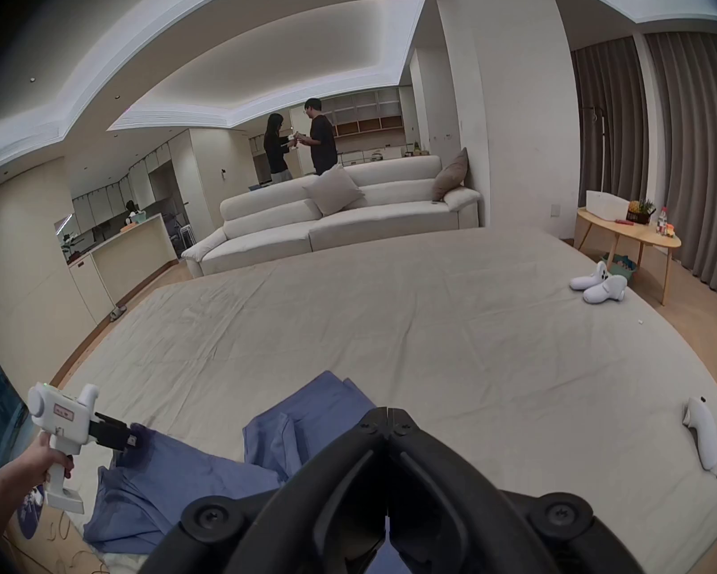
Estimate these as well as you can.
How far is the point at (518, 122) from me, looking through this camera? Reply in plain English.
Answer:
Depth: 123 centimetres.
Depth to the point at (407, 307), please. Reply in plain English.
Answer:
55 centimetres from the camera.
Give the depth of the point at (205, 252) relative to the camera. Reply in plain English.
Answer:
Approximately 221 centimetres.
camera to the point at (372, 388) distance pls
Reply in plain English.
Answer:
37 centimetres, roughly.
The point at (202, 120) closer than the point at (323, 433)? Answer yes or no.
Answer:
No.
